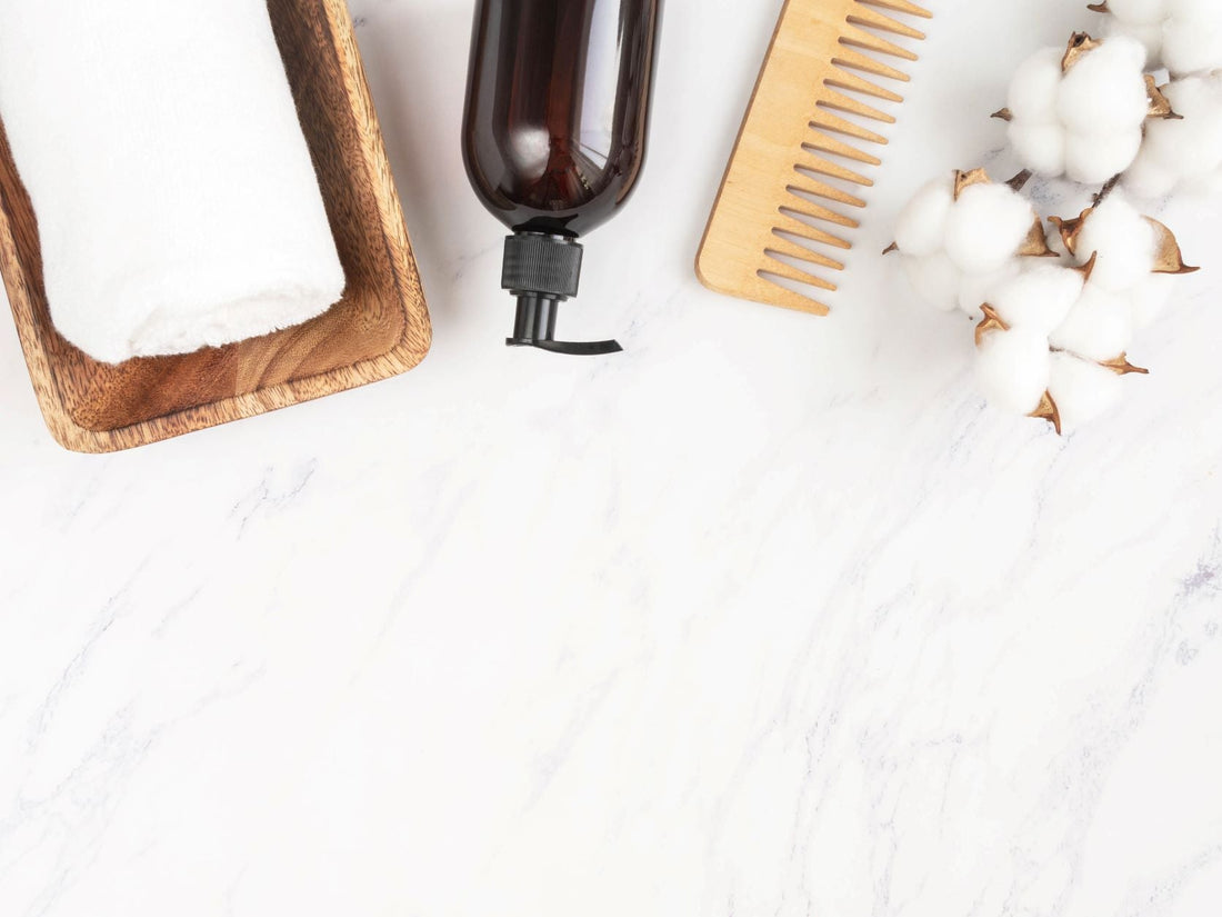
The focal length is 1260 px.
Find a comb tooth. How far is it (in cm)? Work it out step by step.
Pixel: (860, 86)
Edge pixels: (828, 77), (903, 99)
Span in pixels = sqrt((903 - 828)^2 + (99 - 77)^2) = 78 px
Real span ≈ 3.1 cm
Depth = focal length * real span / span in pixels = 1260 * 3.1 / 78 = 50.1 cm
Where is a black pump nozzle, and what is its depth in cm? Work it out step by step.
Pixel: (546, 291)
Edge pixels: (527, 232), (563, 352)
Span in pixels = sqrt((563 - 527)^2 + (352 - 232)^2) = 125 px
Real span ≈ 4.6 cm
Depth = focal length * real span / span in pixels = 1260 * 4.6 / 125 = 46.4 cm
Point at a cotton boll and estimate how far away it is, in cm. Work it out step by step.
Pixel: (1080, 110)
Edge pixels: (1024, 167), (1143, 47)
Span in pixels = sqrt((1143 - 1024)^2 + (167 - 47)^2) = 169 px
Real span ≈ 6.1 cm
Depth = focal length * real span / span in pixels = 1260 * 6.1 / 169 = 45.5 cm
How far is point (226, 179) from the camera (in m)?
0.426
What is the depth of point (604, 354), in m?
0.513
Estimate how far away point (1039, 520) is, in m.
0.525
